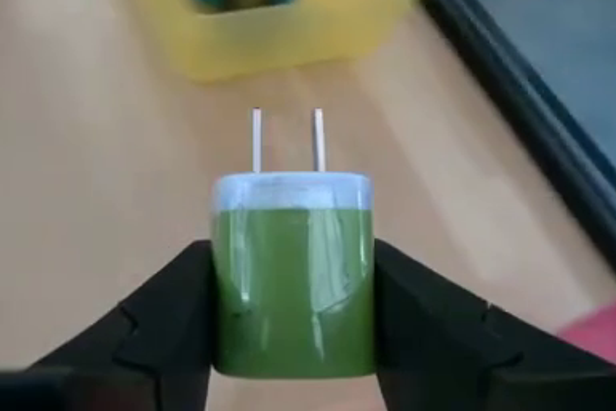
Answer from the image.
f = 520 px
How far to the left or right of where the gripper is pointing is the small green plug block at (293,282)?
Answer: Left 0.2 centimetres
